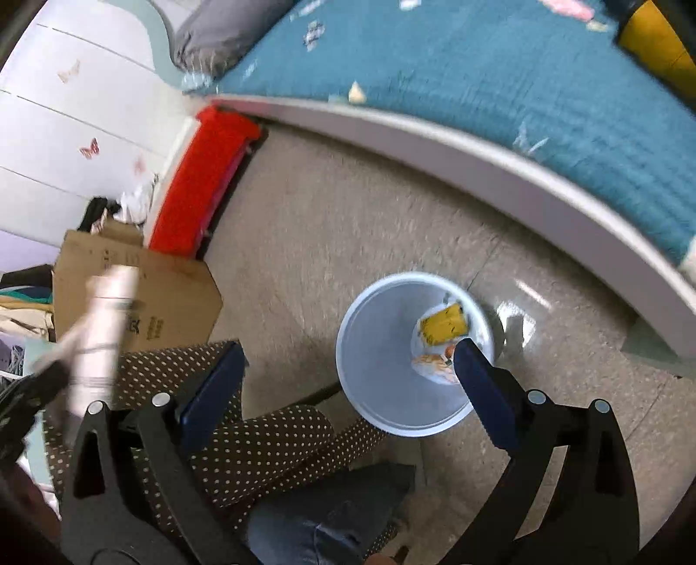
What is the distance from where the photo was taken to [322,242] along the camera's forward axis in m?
0.855

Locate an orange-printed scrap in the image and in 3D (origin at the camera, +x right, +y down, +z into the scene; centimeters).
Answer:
[435,365], at (18.1, 20.7, 52.6)

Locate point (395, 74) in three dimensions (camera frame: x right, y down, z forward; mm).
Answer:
(54, -231, 254)

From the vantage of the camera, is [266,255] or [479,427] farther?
[266,255]

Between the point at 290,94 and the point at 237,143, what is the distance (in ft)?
2.897

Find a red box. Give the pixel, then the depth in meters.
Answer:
[200,183], 1.102 meters

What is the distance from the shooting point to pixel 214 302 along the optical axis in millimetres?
1122

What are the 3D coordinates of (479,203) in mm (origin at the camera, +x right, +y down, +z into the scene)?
(316, -160, 590)

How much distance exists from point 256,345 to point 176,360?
2.297ft

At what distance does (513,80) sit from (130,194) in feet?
5.232

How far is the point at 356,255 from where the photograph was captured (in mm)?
769

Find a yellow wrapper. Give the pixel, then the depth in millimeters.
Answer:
(443, 327), 524 millimeters

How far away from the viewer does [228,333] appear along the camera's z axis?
109.2 cm

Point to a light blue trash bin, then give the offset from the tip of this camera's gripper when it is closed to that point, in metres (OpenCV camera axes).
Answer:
(373, 347), offset (0.044, 0.117, 0.372)

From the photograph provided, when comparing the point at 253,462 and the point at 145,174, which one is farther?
the point at 145,174

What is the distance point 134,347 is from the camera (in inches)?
35.35

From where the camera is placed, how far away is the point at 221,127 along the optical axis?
39.96 inches

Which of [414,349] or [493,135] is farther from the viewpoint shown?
[414,349]

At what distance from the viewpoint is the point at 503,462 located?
0.431 m

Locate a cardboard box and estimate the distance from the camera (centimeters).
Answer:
[173,299], 97.2 centimeters

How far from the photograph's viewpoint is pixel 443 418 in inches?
12.92

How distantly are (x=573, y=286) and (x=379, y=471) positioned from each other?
557 millimetres
